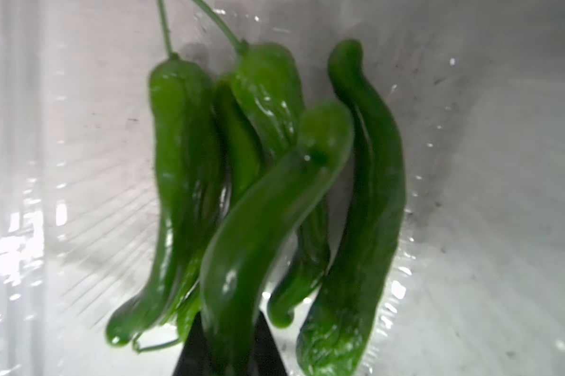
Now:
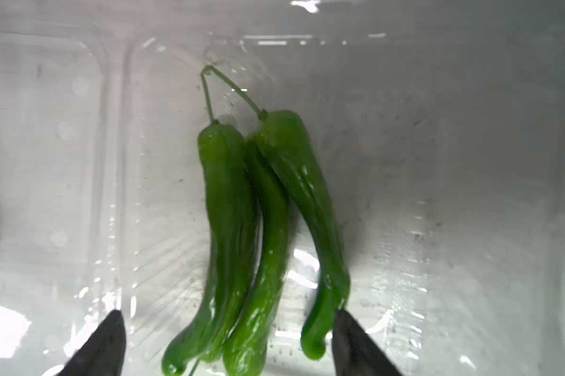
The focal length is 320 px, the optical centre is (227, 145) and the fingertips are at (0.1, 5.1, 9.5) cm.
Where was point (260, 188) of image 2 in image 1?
[231, 145]
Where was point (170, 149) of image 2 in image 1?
[106, 86]
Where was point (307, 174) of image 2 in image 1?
[292, 131]
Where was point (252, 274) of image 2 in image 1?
[214, 243]
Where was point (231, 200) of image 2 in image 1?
[188, 166]
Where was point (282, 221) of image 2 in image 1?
[253, 187]
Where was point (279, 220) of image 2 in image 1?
[251, 184]
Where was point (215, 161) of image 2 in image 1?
[170, 113]
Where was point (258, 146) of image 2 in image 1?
[233, 91]
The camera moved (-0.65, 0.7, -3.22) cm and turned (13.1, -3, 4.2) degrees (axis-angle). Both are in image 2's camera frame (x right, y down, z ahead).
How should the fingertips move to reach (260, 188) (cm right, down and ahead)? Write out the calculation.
Same point in image 1: (231, 145)
Lens distortion: small, but non-square pixels can throw off triangulation
Estimated depth ~ 13.5 cm
Right of the camera = (x - centre x) * depth / focal length = (260 - 227) * 13.5 / 320 = 1.4 cm
Down from the camera = (y - centre y) * depth / focal length = (188 - 145) * 13.5 / 320 = 1.8 cm
From the fingertips = (right, down, depth) - fingertips = (1.4, 1.8, 13.5) - (0.1, 5.1, 9.5) = (1.3, -3.3, 4.0) cm
Is that point where the fingertips would close? no
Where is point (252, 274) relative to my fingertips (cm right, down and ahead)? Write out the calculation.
Same point in image 1: (214, 243)
Lens distortion: small
With the camera's turn undone = (214, 243) rotated by (-13.1, 3, -4.2) degrees = (241, 331)
Parallax in y = 331 - 274 = 57 px
Pixels from centre = 331 - 145 = 186 px
Depth = (focal length * move down - pixels from centre * move ahead) / parallax = (320 * 0.7 - 186 * (-3.22)) / 57 = (224 - (-598.92)) / 57 = 822.92 / 57 = 14.4 cm
Right of the camera ~ 1.2 cm
Down from the camera ~ 5.5 cm
From the fingertips = (right, down, depth) - fingertips = (1.2, 5.5, 14.4) - (0.1, 5.1, 9.5) = (1.1, 0.4, 4.9) cm
Is that point where the fingertips would close? no
